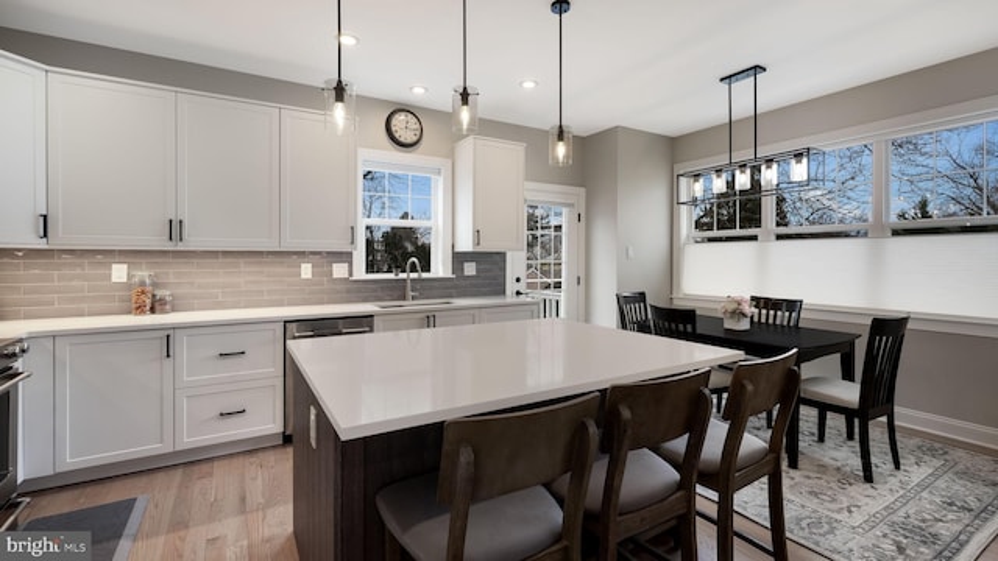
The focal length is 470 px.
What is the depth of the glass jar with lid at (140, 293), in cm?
316.2
